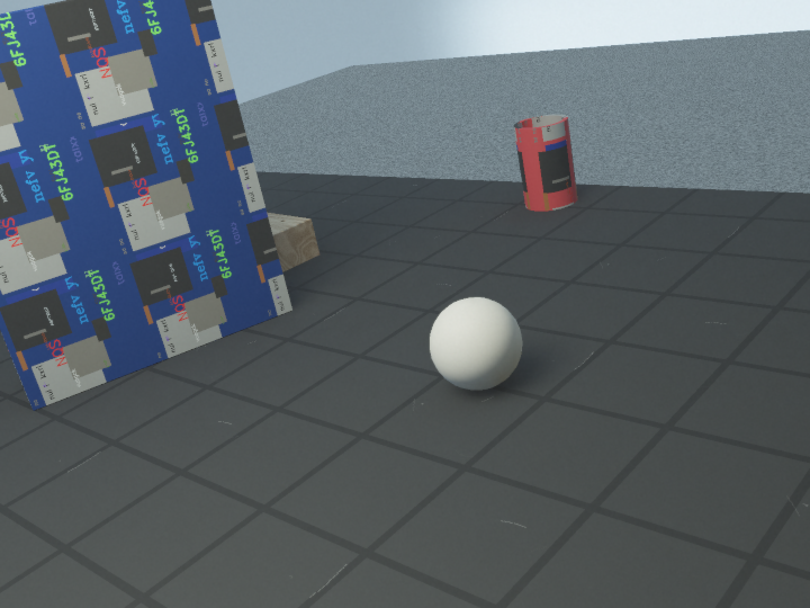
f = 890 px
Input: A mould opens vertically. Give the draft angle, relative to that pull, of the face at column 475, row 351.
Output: About 16°.
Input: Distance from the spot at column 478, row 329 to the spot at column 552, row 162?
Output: About 0.265 m.
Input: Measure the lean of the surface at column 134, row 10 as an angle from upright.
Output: About 0°.
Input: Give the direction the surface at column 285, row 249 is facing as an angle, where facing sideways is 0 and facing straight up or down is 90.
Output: About 0°.
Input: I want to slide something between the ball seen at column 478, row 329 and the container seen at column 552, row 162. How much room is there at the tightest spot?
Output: About 0.228 m.
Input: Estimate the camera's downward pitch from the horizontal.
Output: About 22°.
